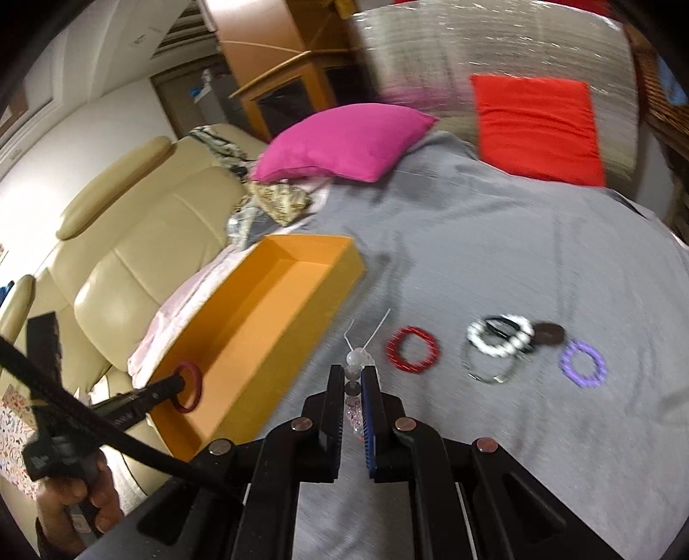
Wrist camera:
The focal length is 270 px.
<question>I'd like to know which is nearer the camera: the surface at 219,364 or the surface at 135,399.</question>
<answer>The surface at 135,399</answer>
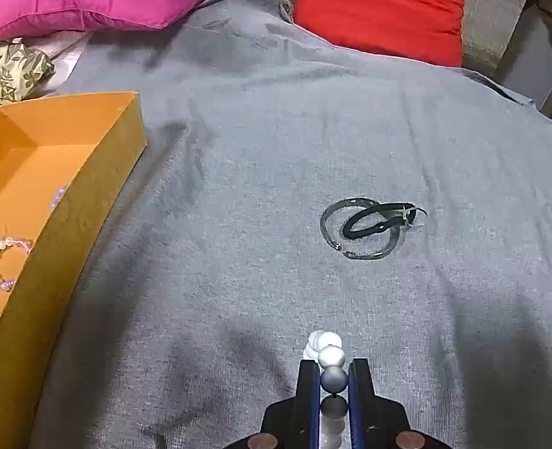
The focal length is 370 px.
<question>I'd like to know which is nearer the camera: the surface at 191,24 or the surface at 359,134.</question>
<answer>The surface at 359,134</answer>
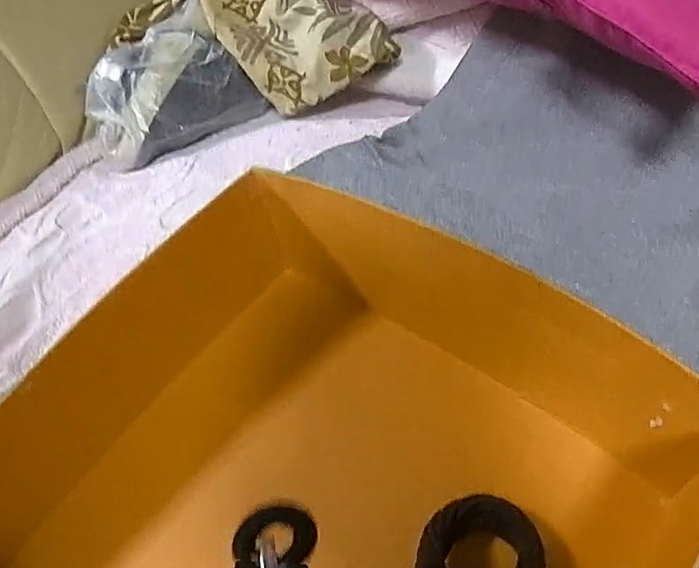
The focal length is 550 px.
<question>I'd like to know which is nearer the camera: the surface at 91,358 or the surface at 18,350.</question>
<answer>The surface at 91,358</answer>
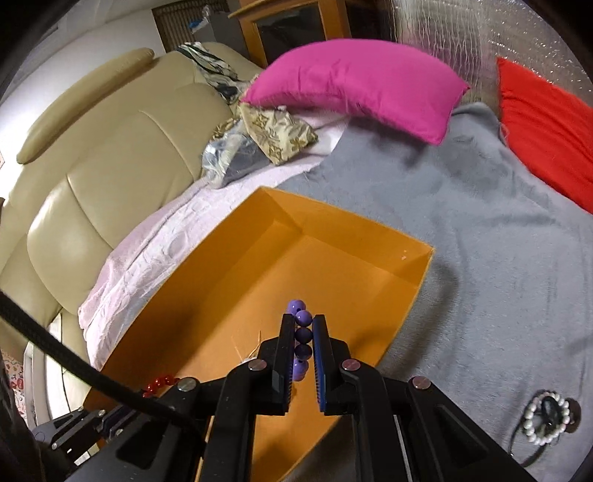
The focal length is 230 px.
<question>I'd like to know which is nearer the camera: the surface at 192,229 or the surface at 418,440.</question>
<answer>The surface at 418,440</answer>
